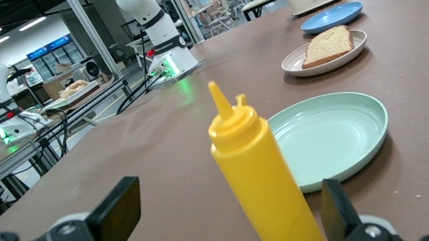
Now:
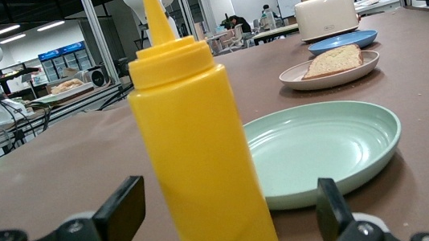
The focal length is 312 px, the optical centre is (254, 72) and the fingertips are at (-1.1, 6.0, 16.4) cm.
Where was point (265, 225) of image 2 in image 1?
[307, 214]
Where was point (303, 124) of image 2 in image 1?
[312, 114]
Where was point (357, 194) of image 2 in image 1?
[359, 174]
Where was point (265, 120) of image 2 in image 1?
[281, 114]
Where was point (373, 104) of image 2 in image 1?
[366, 95]
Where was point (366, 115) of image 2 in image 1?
[361, 103]
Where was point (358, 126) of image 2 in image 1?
[356, 113]
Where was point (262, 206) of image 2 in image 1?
[304, 203]
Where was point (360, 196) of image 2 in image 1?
[362, 174]
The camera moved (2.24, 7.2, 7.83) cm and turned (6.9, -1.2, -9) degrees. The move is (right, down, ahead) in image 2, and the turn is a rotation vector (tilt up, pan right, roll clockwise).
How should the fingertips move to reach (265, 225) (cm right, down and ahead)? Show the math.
In image 1: (307, 214)
Lens distortion: small
Corrected for the turn = (307, 214) rotated by (-6.9, 1.2, 9) degrees = (290, 270)
Shift in y = 270 - 225 = 45 px
Pixels from centre = 270 - 72 = 198 px
Depth = (focal length * move down - pixels from centre * move ahead) / shift = (312 * 7.2 - 198 * 7.83) / 45 = (2246.4 - 1550.34) / 45 = 696.06 / 45 = 15.5 cm
Right of the camera = (x - centre x) * depth / focal length = (265 - 254) * 15.5 / 312 = 0.5 cm
Down from the camera = (y - centre y) * depth / focal length = (225 - 72) * 15.5 / 312 = 7.6 cm
From the fingertips = (right, down, depth) - fingertips = (0.5, 7.6, 15.5) - (-1.1, 6.0, 16.4) = (1.6, 1.6, -0.9) cm
Between the fingers? maybe
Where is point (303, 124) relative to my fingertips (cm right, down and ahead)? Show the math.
In image 1: (312, 114)
Lens distortion: small
Corrected for the turn = (312, 114) rotated by (-6.9, 1.2, 9) degrees = (310, 163)
Shift in y = 163 - 124 = 39 px
Pixels from centre = 163 - 72 = 91 px
Depth = (focal length * move down - pixels from centre * move ahead) / shift = (312 * 7.2 - 91 * 7.83) / 39 = (2246.4 - 712.53) / 39 = 1533.87 / 39 = 39.3 cm
Right of the camera = (x - centre x) * depth / focal length = (303 - 254) * 39.3 / 312 = 6.2 cm
Down from the camera = (y - centre y) * depth / focal length = (124 - 72) * 39.3 / 312 = 6.5 cm
From the fingertips = (right, down, depth) - fingertips = (6.2, 6.5, 39.3) - (-1.1, 6.0, 16.4) = (7.3, 0.5, 22.9) cm
Between the fingers? no
